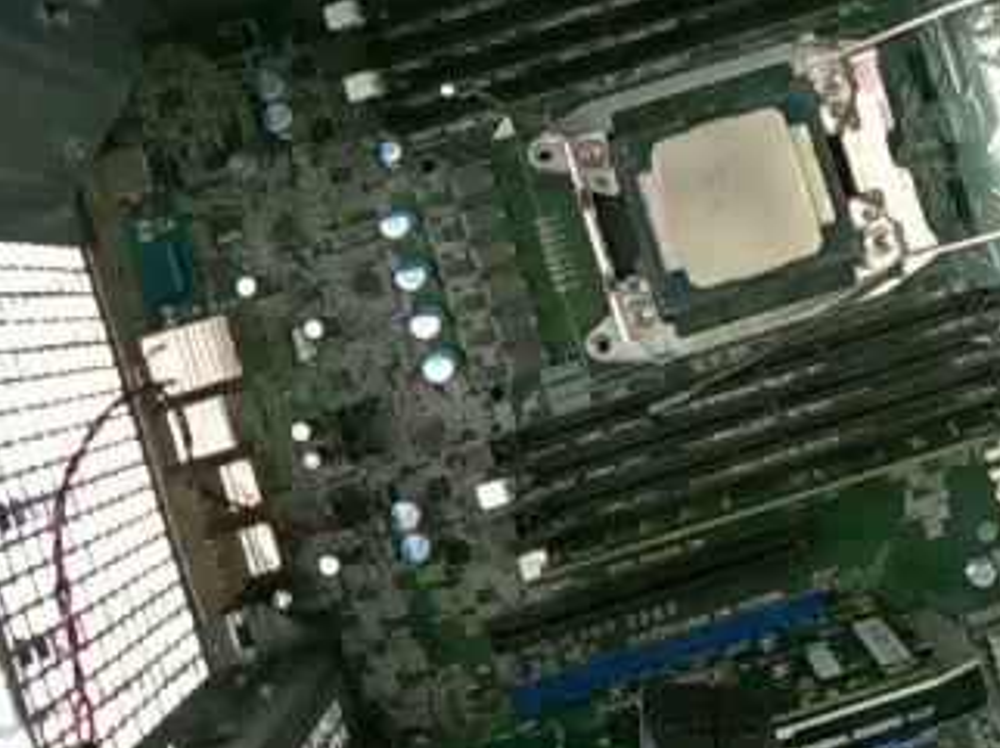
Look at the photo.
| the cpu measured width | 4.7 centimetres |
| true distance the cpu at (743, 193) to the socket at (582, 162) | 4.7 centimetres |
